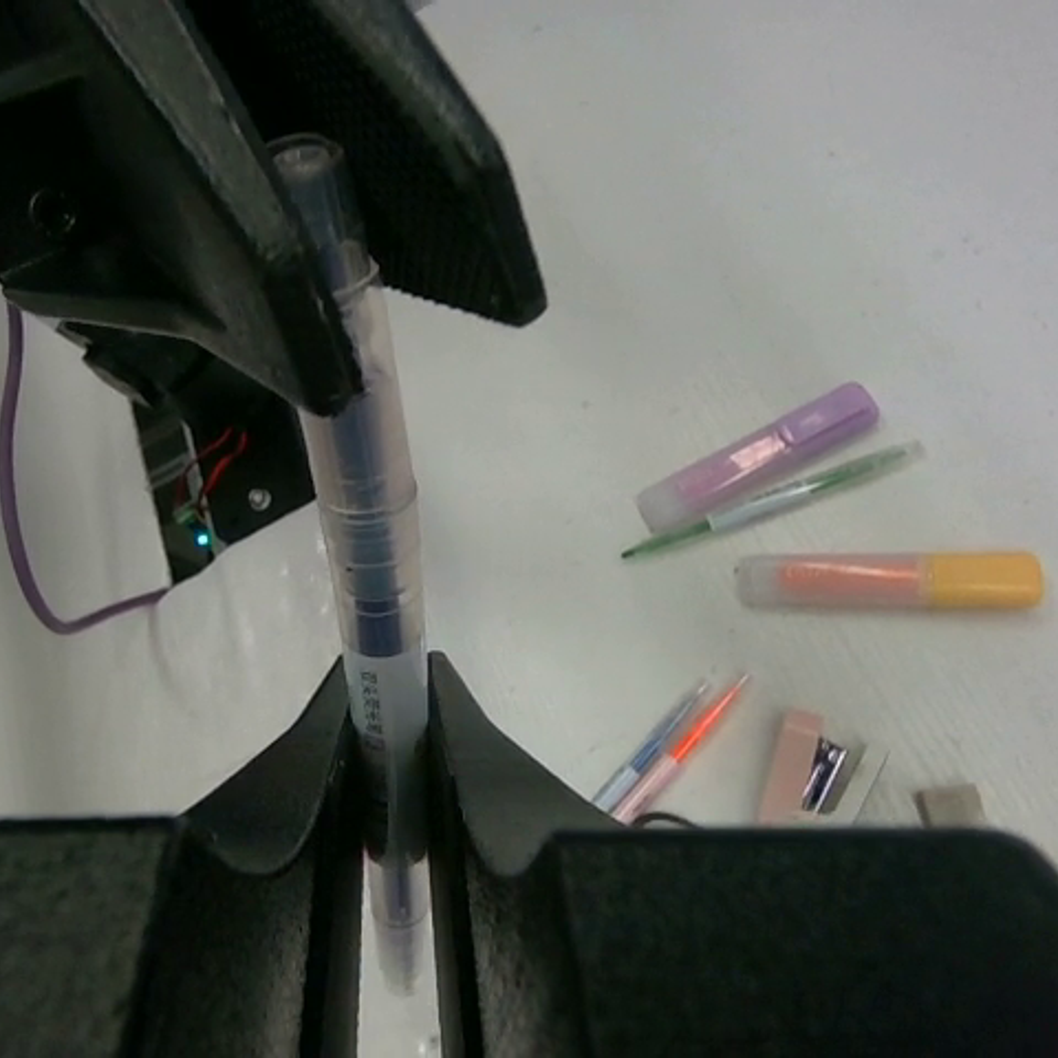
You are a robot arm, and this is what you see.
Prompt: How much jaw opening does the orange highlighter seen at (884, 578) require? Give it in cm.
Response: 2.5 cm

Prompt: The orange highlighter seen at (884, 578) and the lilac highlighter seen at (761, 457): distance? Give it in cm.
Response: 8.0 cm

